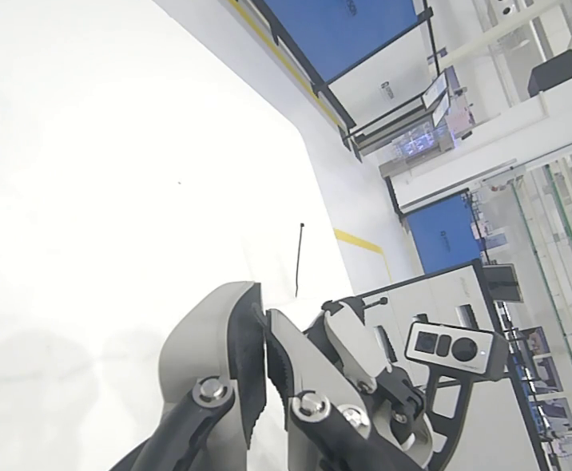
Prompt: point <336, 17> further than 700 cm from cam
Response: no

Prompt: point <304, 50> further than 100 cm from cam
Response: yes

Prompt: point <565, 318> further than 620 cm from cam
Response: no

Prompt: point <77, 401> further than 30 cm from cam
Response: no

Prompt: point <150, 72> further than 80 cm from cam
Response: no

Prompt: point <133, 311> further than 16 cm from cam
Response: yes

